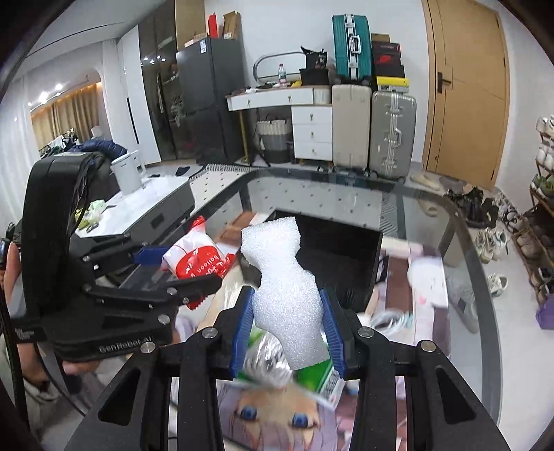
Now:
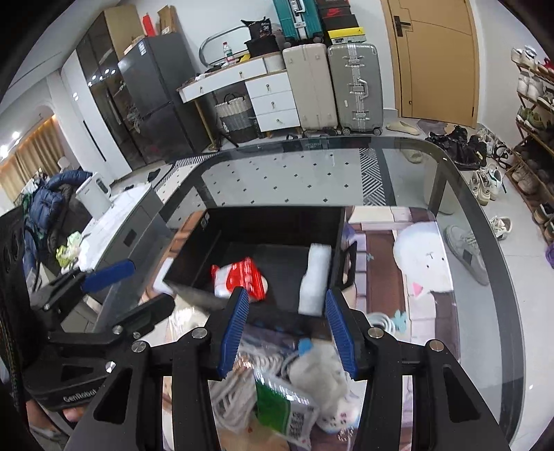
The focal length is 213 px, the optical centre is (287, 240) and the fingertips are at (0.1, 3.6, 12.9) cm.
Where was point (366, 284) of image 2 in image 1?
[386, 289]
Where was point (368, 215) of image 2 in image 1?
[391, 245]
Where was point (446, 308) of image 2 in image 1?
[441, 320]
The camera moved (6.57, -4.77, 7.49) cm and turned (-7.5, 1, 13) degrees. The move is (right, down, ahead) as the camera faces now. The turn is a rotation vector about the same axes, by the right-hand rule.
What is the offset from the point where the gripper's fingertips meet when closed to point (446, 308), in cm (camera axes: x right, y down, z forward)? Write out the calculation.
In image 1: (441, 320)
Lens distortion: too large to triangulate
Depth ≈ 17.9 cm
Right of the camera ≈ 17.7 cm
Down from the camera ≈ 7.6 cm
From the fingertips = (right, down, depth) − fingertips = (17.7, 7.6, 17.9) − (0.1, 3.6, 12.9) = (17.6, 4.0, 5.0) cm
Would the fingertips close on that exact spot? no
